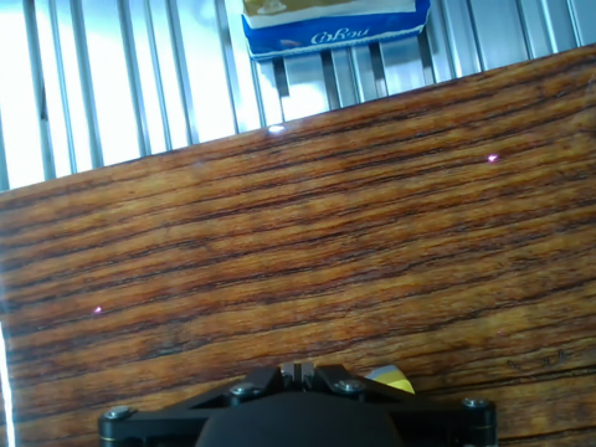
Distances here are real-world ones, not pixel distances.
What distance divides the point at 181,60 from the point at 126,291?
0.196 metres

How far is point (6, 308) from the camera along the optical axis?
0.457 m

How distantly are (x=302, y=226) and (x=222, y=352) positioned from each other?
0.117 meters

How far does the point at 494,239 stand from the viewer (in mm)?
439

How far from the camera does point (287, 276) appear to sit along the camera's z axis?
44.7cm

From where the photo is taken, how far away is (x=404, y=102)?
0.454 m

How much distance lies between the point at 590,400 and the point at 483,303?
10.6 cm

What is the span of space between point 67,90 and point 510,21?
37.1 cm

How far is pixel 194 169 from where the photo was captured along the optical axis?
1.505 feet

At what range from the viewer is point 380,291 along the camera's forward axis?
441mm

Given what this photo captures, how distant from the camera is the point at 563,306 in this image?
0.432 metres

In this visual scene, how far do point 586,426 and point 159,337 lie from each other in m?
0.334

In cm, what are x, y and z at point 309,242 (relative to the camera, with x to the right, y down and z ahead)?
(0.9, 1.5, 44.8)

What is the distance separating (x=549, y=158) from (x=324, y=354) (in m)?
0.236

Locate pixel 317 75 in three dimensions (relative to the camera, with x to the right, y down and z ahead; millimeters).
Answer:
(16, -123, 462)

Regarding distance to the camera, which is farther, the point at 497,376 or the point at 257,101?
the point at 257,101

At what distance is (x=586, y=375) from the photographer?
0.427 metres

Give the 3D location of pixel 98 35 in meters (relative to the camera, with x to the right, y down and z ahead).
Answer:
(-0.168, -0.159, 0.478)

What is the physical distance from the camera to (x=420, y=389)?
0.433 metres

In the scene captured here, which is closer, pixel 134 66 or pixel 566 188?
pixel 566 188
